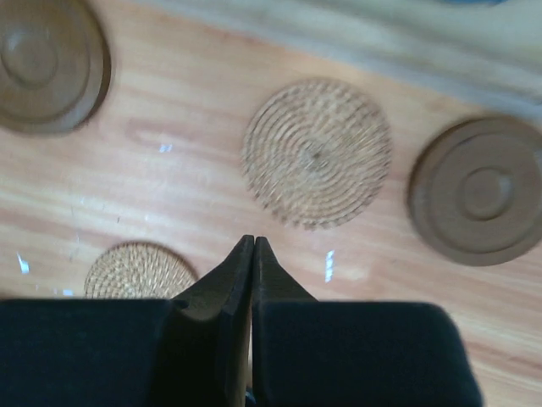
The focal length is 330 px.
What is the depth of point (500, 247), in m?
0.245
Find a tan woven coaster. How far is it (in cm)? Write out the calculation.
Location: (317, 148)
Opposite edges: (270, 209), (366, 95)
Size in the image = √((366 - 270)² + (209 - 95)²) = 149 px
Physical size ≈ 10.7 cm
Depth = focal length · physical size / size in the image = 330 · 10.7 / 149 = 23.7 cm
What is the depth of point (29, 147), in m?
0.250
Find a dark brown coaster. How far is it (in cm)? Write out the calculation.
Location: (475, 194)
Opposite edges: (475, 120), (475, 264)
Size in the image = 264 - 120 = 144 px
Physical size ≈ 10.7 cm
Depth = focal length · physical size / size in the image = 330 · 10.7 / 144 = 24.5 cm
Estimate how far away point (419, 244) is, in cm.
25.6
